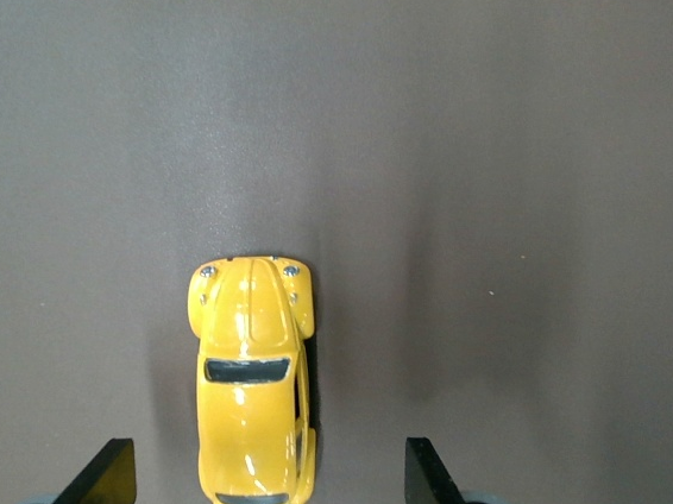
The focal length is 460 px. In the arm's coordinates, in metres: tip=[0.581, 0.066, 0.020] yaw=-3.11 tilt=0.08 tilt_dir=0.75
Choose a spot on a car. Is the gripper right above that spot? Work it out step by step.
Car: at (250, 302)
Spot straight below the gripper: (270, 449)
Gap right in the picture: about -0.004 m
Gap up in the picture: about 0.055 m
Picture right, in the arm's axes = (cos(yaw), sin(yaw)) = (cos(-3.11), sin(-3.11)) = (-1.000, -0.032)
Picture up, in the arm's axes = (-sin(yaw), cos(yaw)) = (0.032, -1.000)
Move = gap right * picture right + gap up * picture up = -0.004 * (-1.000, -0.032) + 0.055 * (0.032, -1.000) = (0.006, -0.055) m
Target = tip + move = (0.581, 0.066) + (0.006, -0.055) = (0.587, 0.011) m
Length of the move = sqrt(0.006^2 + (-0.055)^2) = 0.055 m
Lined up (within 0.02 m)? 0.055 >= 0.02, so no
